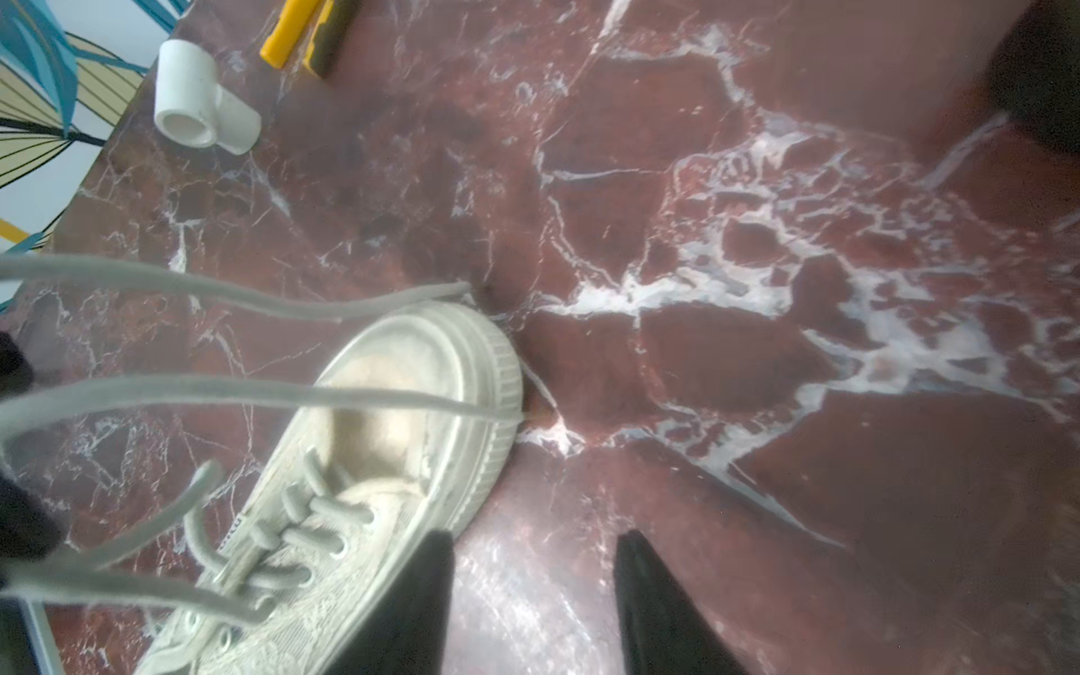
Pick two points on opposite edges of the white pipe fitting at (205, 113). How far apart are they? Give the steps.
True size ≈ 6.2 cm
Edge pixels: (200, 147), (214, 63)
Apparent size = √((214 - 200)² + (147 - 63)²) = 85 px
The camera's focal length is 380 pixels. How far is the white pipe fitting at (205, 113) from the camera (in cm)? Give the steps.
Depth = focal length × true size / apparent size = 380 × 6.2 / 85 = 27.7 cm
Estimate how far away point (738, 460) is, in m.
0.16
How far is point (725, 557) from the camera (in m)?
0.15
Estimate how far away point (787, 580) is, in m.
0.14
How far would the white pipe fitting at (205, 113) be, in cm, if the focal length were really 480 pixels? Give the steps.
Depth = focal length × true size / apparent size = 480 × 6.2 / 85 = 35.0 cm
